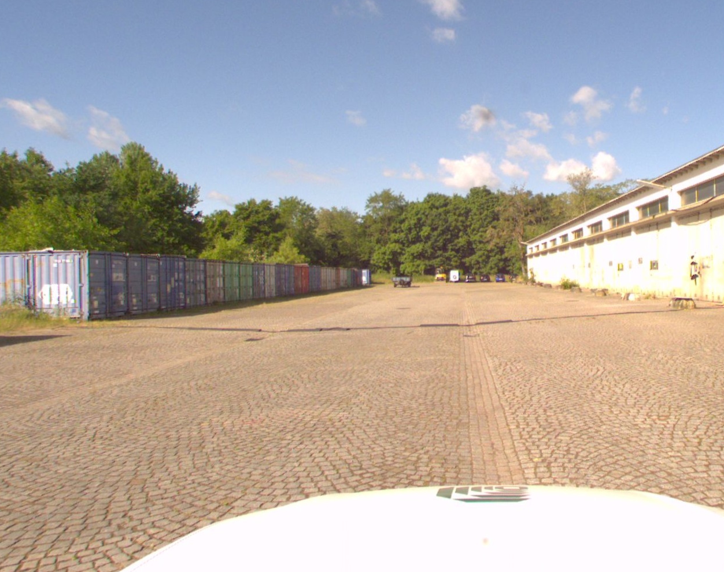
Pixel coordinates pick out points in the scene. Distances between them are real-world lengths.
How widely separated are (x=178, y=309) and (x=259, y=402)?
76.2ft

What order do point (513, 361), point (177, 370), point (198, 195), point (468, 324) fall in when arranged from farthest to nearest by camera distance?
1. point (198, 195)
2. point (468, 324)
3. point (177, 370)
4. point (513, 361)

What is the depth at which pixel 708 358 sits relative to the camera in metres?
8.01

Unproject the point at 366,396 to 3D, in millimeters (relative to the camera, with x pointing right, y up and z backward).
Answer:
(130, -1389, -7328)

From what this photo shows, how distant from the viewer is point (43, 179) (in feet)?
218

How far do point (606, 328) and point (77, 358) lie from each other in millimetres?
11984

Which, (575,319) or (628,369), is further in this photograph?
(575,319)

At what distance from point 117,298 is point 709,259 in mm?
23482

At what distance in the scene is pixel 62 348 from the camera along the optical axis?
49.4 ft

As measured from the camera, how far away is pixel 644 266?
90.8 feet

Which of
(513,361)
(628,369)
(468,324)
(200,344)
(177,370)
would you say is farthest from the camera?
(468,324)

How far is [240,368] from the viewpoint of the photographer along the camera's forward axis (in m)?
10.4

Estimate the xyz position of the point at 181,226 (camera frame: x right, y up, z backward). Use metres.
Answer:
(-20.34, 7.02, -72.18)

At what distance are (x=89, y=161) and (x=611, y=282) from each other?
158ft

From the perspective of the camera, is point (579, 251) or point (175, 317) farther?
point (579, 251)

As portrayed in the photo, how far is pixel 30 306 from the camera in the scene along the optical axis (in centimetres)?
2302

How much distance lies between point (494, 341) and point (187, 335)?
364 inches

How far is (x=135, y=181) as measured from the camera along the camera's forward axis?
66528 mm

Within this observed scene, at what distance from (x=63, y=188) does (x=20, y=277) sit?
38.2 meters

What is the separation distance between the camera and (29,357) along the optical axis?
1366 cm

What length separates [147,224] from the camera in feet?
193

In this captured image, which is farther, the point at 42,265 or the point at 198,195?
the point at 198,195

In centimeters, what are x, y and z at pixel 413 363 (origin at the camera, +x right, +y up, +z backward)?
(99, -135, -1000)
